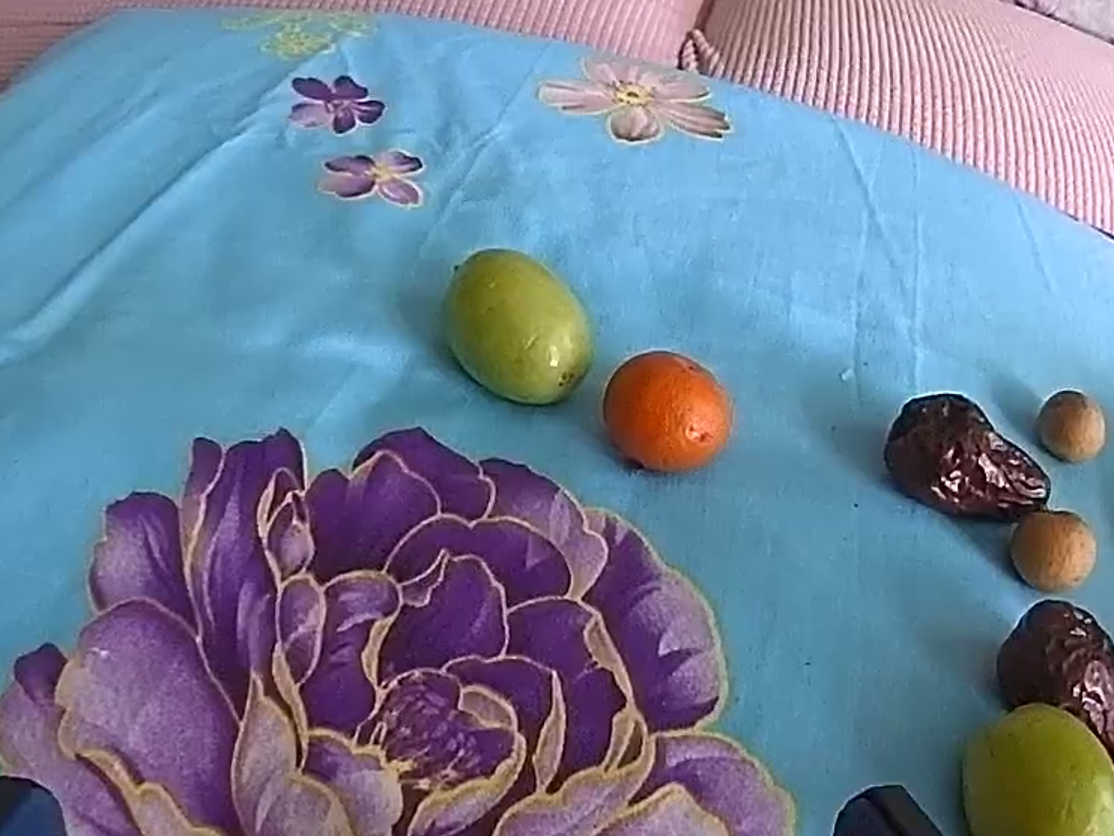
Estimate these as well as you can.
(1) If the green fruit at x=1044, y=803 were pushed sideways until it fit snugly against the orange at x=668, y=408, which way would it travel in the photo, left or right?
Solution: left
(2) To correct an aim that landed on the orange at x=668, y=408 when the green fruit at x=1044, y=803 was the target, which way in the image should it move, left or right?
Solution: right
